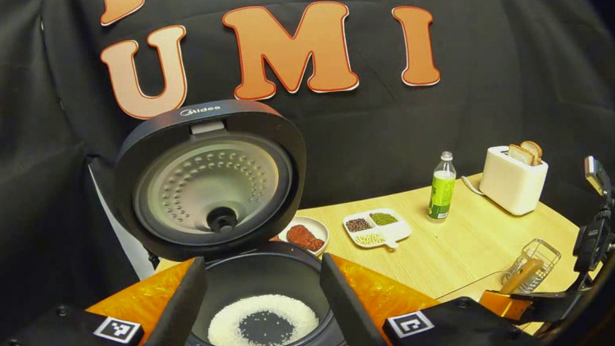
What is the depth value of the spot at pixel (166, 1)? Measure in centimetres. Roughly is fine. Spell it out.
Fifty-one centimetres.
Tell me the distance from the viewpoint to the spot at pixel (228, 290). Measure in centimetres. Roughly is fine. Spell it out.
Thirty-six centimetres.
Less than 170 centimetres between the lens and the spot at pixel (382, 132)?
Yes.
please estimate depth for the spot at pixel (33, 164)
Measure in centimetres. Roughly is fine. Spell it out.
Forty-two centimetres.
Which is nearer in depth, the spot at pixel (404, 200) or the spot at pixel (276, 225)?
The spot at pixel (276, 225).
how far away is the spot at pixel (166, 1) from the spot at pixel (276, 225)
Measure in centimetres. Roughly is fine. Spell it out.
Seventy-seven centimetres.
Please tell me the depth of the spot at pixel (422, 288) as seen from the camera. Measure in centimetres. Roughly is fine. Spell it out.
Thirty-nine centimetres.
